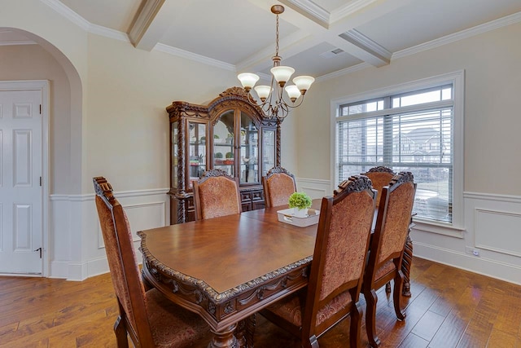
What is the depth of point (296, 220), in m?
2.018
